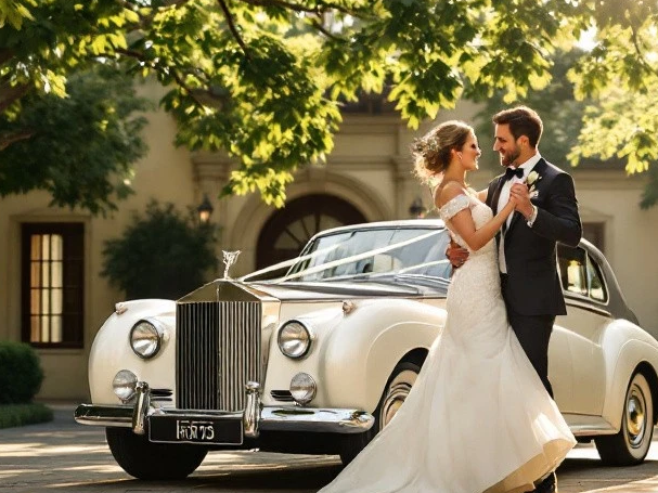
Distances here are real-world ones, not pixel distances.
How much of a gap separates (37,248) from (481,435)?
2089 centimetres

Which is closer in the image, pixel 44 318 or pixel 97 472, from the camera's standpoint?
pixel 97 472

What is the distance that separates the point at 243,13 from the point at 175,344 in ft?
29.8

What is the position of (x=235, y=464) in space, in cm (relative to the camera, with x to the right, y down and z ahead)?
(-72, 168, 1082)

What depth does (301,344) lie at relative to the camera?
779 cm

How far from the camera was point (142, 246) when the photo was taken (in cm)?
2554

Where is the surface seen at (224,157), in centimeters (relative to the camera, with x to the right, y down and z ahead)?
(-194, -166, 2624)

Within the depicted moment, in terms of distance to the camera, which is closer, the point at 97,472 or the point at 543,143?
the point at 97,472

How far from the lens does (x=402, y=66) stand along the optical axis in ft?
48.0

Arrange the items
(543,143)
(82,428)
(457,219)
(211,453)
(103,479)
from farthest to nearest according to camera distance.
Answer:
(543,143)
(82,428)
(211,453)
(103,479)
(457,219)

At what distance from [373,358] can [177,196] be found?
19.1 metres

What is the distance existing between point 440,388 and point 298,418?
885mm

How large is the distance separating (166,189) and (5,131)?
21.9 ft

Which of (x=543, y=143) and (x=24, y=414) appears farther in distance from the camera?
(x=543, y=143)

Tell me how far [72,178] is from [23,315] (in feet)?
20.5

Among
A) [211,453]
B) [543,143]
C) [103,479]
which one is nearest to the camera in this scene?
[103,479]

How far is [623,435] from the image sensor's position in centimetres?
1014

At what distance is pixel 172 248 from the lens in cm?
2515

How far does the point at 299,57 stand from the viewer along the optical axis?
55.5 ft

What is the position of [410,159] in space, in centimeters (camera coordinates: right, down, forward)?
(145, -155, 2509)

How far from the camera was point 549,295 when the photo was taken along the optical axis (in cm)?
719

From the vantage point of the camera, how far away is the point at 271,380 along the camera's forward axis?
25.8 feet

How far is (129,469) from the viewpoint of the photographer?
8.78m
